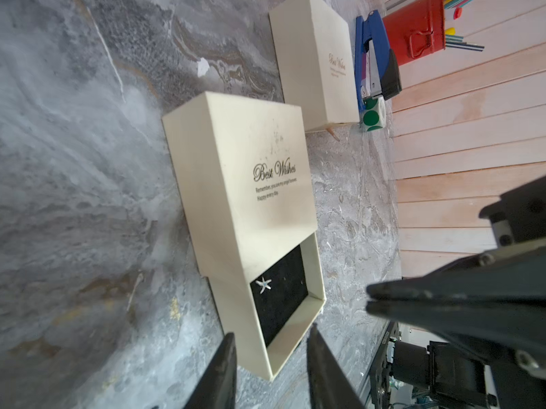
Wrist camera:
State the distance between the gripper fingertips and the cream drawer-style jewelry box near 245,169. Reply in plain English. 0.069 m in a straight line.
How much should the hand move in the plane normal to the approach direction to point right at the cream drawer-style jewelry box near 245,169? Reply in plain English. Go 0.012 m to the left and 0.056 m up.
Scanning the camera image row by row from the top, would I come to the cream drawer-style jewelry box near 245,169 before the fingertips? Yes.
